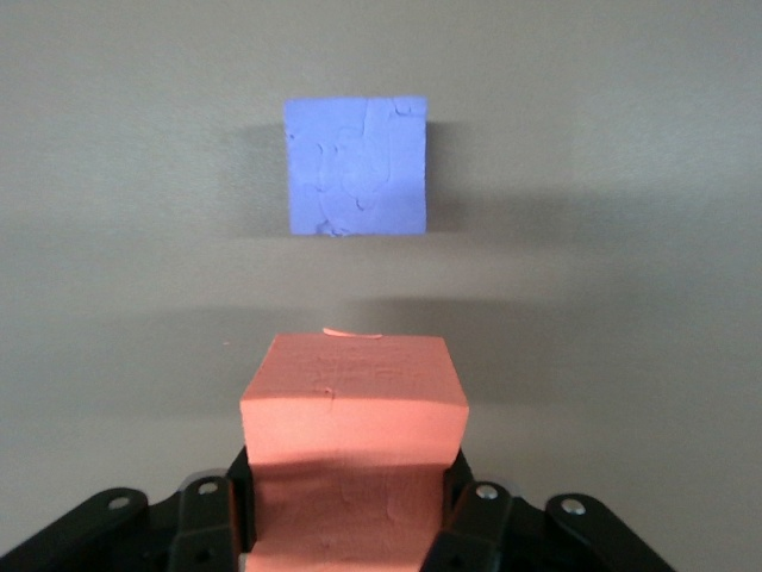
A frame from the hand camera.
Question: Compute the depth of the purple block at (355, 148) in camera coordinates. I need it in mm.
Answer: 199 mm

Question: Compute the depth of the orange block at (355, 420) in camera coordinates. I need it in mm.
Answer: 124 mm

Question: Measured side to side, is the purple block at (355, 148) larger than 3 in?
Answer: No

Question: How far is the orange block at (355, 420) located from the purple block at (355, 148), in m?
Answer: 0.122 m

